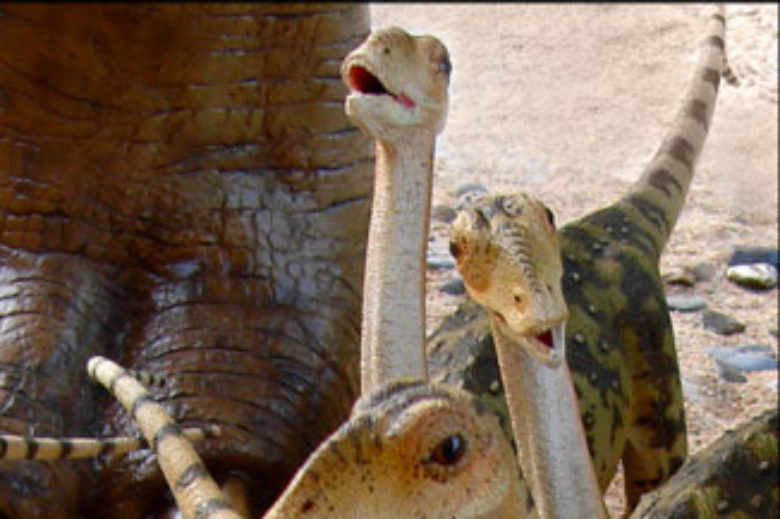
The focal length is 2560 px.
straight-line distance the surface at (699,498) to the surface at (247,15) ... 3 feet.
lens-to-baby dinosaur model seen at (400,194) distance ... 7 feet.
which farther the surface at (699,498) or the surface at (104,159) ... The surface at (104,159).
